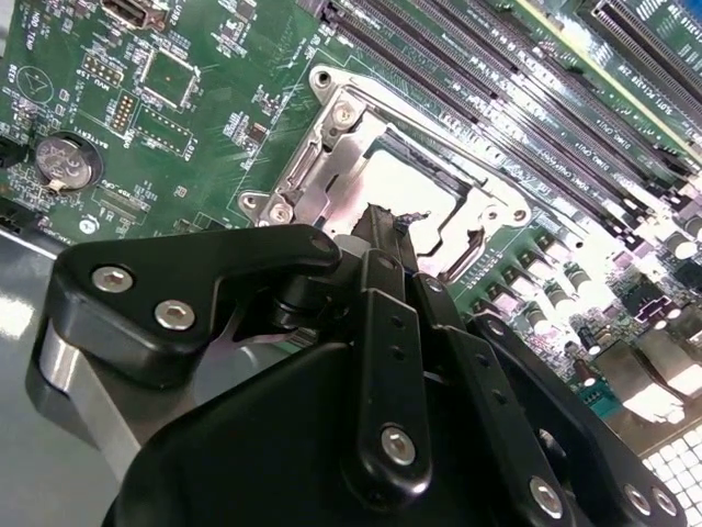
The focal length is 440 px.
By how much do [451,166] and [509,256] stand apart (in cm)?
5.1

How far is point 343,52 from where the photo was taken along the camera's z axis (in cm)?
14.6

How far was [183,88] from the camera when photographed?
15.3 cm

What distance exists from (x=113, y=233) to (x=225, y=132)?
2.73 inches

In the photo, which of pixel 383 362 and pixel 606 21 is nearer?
pixel 383 362

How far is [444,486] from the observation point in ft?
0.227

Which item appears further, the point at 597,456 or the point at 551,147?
the point at 551,147

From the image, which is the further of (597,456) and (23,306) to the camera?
(23,306)

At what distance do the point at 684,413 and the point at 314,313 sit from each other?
18.9 cm

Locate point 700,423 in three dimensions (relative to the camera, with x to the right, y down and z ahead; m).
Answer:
(0.154, 0.071, 0.189)

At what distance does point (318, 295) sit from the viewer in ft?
0.363

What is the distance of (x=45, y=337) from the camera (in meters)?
0.074

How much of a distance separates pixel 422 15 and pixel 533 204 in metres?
0.084

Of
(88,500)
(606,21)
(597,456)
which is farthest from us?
(88,500)

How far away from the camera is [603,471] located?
8.3 cm

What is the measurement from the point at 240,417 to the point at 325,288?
0.161 feet

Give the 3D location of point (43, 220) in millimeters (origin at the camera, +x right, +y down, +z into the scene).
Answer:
(-128, -17, 180)

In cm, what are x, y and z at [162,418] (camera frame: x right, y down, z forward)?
(-2.9, 2.5, 6.7)

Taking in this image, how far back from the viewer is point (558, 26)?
0.140 metres

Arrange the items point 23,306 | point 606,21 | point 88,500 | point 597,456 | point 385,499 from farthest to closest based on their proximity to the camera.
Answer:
point 88,500, point 23,306, point 606,21, point 597,456, point 385,499

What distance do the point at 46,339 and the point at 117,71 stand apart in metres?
0.114

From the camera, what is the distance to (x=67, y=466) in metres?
0.246

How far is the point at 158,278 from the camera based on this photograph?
0.256 feet
